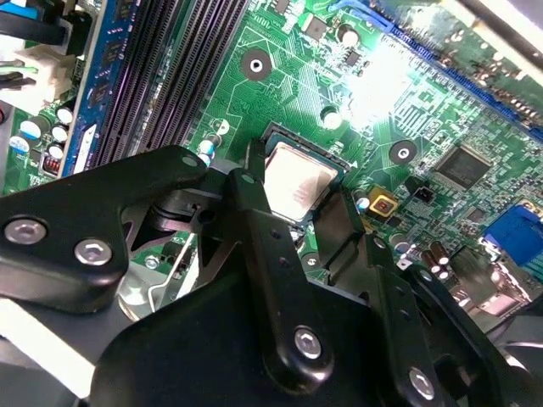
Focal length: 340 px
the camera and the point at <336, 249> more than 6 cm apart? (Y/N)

Y

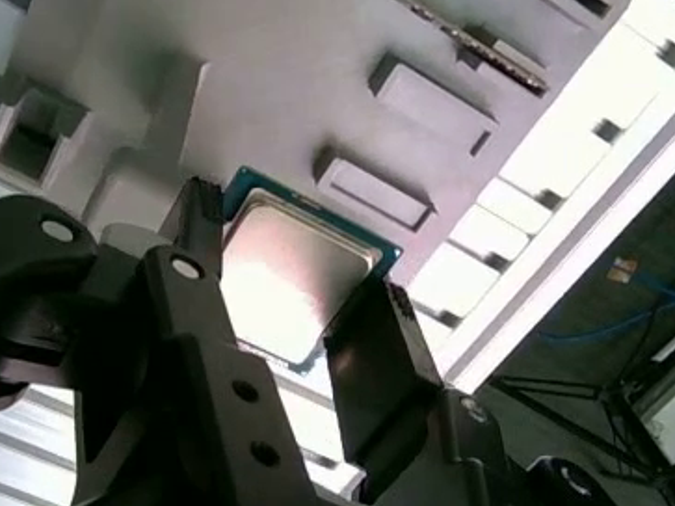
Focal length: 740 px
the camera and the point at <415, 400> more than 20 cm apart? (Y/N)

N

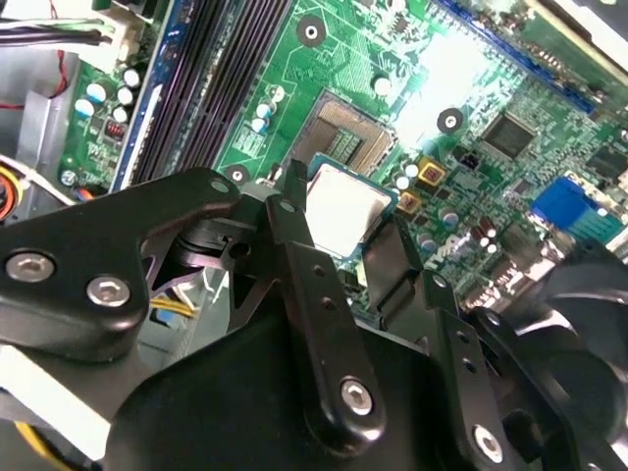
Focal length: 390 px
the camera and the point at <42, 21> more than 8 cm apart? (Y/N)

Y

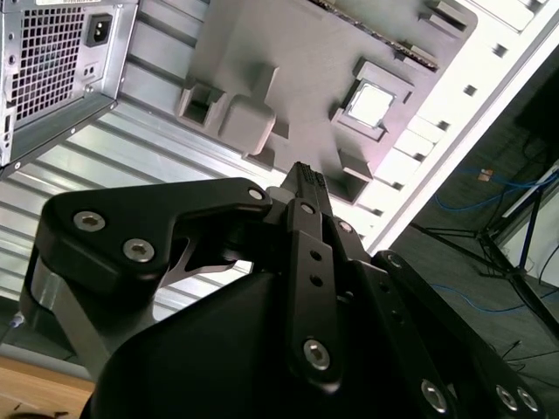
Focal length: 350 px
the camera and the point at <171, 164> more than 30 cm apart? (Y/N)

Y

